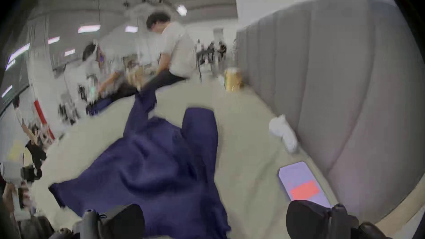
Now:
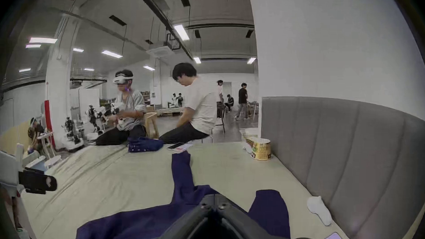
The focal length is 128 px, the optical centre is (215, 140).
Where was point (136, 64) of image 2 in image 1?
[117, 30]
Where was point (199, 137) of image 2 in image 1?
[176, 81]
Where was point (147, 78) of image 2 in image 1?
[131, 40]
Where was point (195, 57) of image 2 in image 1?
[178, 9]
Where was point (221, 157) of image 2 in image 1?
[192, 91]
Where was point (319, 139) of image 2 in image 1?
[279, 53]
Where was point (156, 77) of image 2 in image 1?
[141, 36]
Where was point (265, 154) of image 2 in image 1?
[236, 83]
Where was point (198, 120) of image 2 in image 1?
[175, 64]
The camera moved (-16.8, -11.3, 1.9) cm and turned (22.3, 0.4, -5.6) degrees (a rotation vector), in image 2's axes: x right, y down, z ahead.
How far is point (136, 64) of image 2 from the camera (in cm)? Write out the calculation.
Match in image 1: (117, 30)
Lens distortion: too large to triangulate
Depth ≈ 728.5 cm
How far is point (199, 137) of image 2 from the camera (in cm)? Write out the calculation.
Match in image 1: (176, 81)
Lens distortion: too large to triangulate
Depth ≈ 122.8 cm
